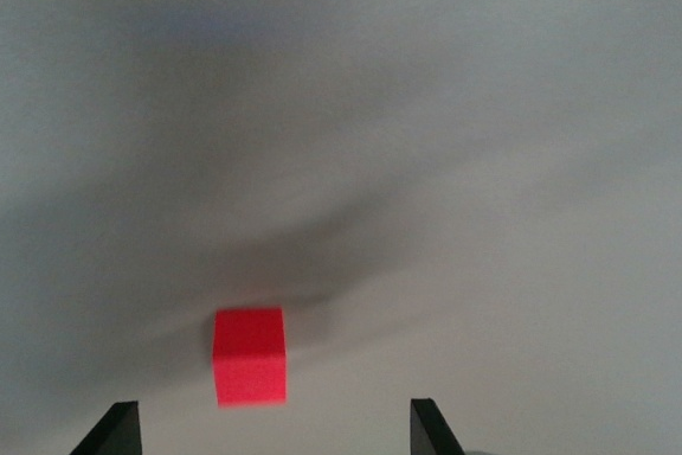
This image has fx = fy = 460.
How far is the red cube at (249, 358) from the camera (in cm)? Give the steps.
Real span ≈ 4.9 cm
Opposite edges: (248, 308), (250, 406)
Span in the image = √((250 − 248)² + (406 − 308)²) = 98 px
Depth = focal length × real span ÷ span in the image = 460 × 4.9 ÷ 98 = 23.0 cm
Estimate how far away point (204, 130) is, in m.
0.19
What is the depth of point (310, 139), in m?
0.19
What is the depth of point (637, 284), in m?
0.26
